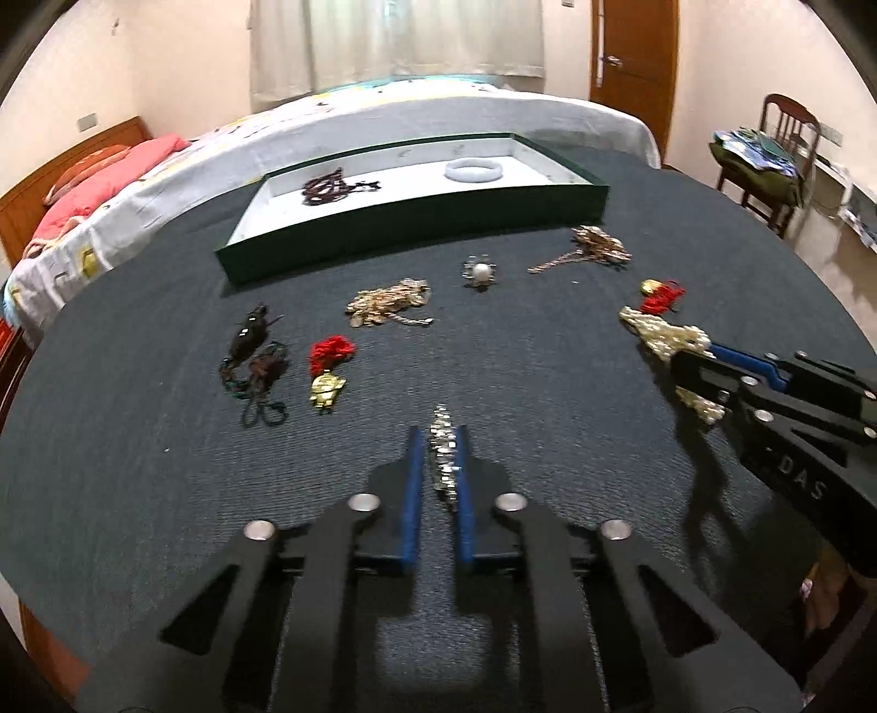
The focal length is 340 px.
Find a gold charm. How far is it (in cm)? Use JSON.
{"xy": [327, 384], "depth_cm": 15.3}
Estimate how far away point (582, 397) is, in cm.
14.6
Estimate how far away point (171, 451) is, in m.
0.134
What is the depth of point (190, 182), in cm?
47.0
